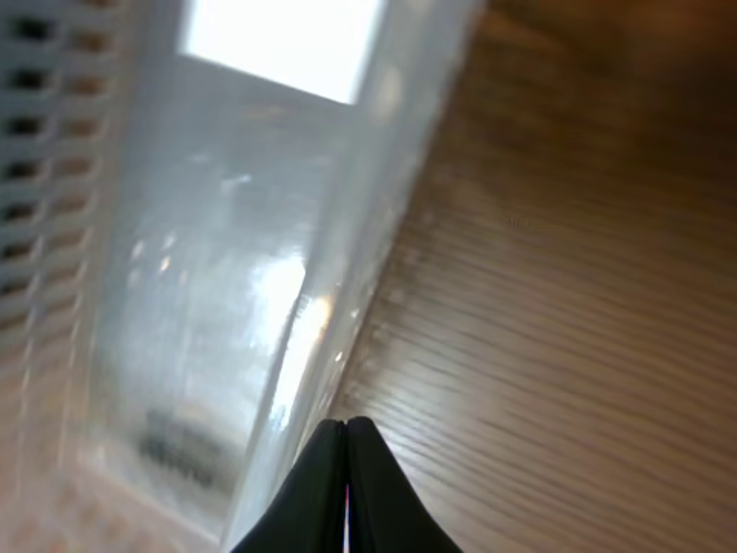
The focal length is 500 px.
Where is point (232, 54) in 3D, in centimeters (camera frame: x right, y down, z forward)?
(-4.2, -6.9, 15.2)

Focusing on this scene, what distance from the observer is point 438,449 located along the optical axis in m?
0.17

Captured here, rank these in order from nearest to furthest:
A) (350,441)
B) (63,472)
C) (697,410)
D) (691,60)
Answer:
1. (350,441)
2. (691,60)
3. (697,410)
4. (63,472)

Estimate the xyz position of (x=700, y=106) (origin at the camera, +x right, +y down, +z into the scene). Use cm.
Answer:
(8.2, -4.2, 12.7)

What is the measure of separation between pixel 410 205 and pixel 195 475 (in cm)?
14.6

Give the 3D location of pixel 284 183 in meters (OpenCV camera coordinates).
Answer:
(-0.027, -0.030, 0.158)

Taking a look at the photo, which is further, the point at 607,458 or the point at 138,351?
the point at 138,351

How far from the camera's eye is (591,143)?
135mm

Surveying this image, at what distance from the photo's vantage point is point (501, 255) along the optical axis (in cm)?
14.9

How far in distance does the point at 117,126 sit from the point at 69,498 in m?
0.18

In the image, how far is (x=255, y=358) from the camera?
0.595 ft

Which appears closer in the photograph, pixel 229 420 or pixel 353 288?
pixel 353 288

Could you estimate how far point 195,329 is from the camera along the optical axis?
18.5cm

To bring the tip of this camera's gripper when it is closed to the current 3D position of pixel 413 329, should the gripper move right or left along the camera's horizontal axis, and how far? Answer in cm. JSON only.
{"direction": "right", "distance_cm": 2.1}

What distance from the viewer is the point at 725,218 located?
0.13 m

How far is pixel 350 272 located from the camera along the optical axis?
163 millimetres

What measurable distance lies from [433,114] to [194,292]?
10.5 cm

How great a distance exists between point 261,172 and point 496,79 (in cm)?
7.6

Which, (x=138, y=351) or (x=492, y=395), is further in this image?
(x=138, y=351)

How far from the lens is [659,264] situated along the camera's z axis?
0.14 metres

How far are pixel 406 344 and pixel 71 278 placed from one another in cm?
12.9

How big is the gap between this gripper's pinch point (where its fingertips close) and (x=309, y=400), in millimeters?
87

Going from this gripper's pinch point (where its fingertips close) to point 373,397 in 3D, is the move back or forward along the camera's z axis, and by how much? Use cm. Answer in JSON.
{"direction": "forward", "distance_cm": 7.8}

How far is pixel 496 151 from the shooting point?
142 millimetres

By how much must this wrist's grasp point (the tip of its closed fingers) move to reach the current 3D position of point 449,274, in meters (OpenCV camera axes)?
(0.031, -0.035, 0.060)

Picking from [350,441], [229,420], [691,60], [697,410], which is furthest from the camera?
[229,420]

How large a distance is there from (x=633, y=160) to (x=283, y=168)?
99 millimetres
